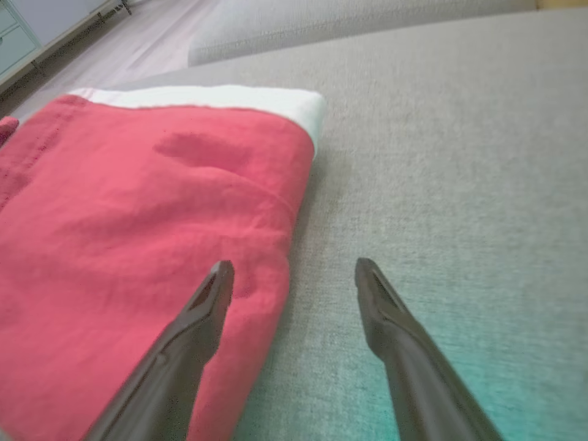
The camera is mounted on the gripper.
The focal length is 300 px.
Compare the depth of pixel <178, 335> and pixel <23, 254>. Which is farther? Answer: pixel <23, 254>
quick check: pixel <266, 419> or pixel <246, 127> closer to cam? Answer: pixel <266, 419>
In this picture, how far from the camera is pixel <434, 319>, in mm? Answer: 111 millimeters
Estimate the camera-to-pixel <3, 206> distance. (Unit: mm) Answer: 134 millimeters
